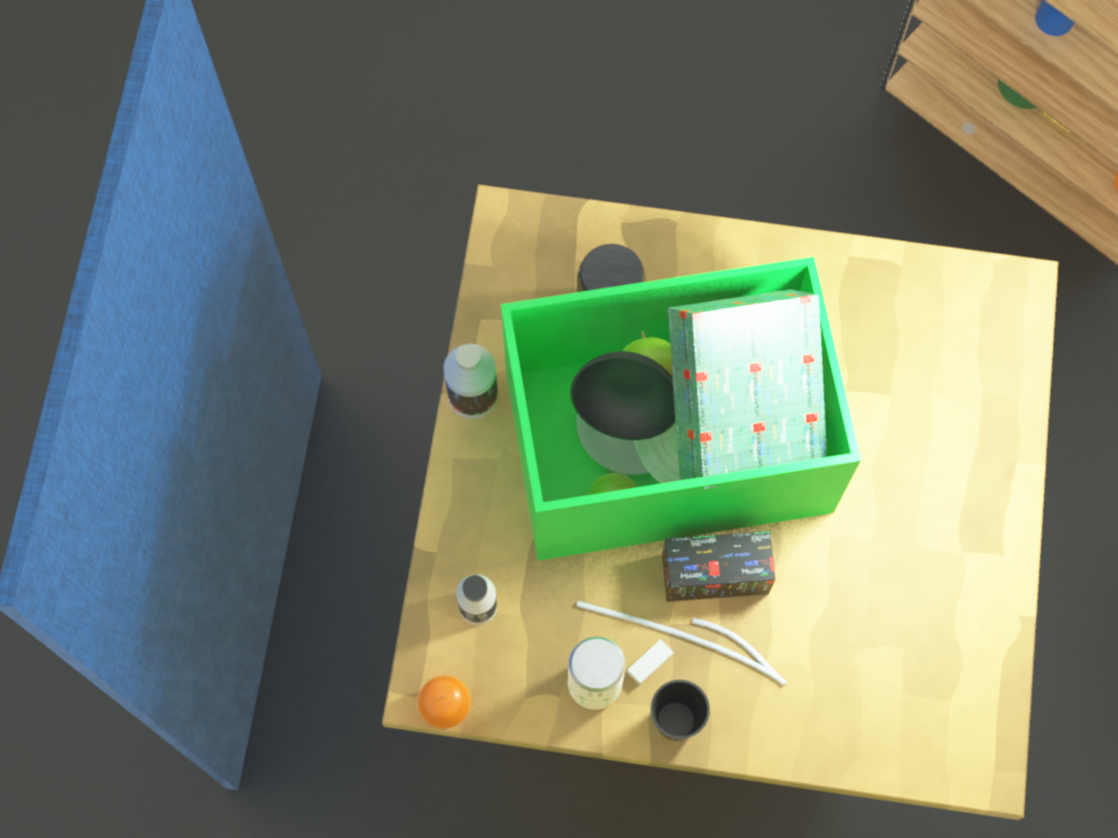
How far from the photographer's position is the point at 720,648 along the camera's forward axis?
7.356 feet

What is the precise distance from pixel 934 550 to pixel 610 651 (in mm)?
457

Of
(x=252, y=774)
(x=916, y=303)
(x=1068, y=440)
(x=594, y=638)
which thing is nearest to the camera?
(x=594, y=638)

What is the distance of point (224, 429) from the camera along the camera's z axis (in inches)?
102.58

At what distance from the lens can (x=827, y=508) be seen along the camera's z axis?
228.1 cm

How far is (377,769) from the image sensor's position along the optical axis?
10.134 ft

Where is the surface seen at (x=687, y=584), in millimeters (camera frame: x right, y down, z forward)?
(155, 200, 2199)

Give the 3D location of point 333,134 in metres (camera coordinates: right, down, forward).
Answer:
(-0.432, -0.544, 3.483)

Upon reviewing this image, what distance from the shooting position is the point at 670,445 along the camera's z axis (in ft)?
7.455

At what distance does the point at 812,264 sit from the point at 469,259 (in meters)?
0.488

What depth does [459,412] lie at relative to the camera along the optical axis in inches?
91.85

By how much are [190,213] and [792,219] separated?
147.5 cm

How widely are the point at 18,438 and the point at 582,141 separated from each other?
118.2cm

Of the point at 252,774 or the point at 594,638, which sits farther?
the point at 252,774

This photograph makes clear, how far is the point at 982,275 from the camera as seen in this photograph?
241.4 centimetres

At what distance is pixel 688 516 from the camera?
7.231 ft

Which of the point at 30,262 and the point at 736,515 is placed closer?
the point at 736,515

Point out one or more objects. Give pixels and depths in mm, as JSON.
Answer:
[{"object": "bottle", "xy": [477, 600], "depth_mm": 2169}, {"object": "box", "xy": [747, 383], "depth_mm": 2093}]
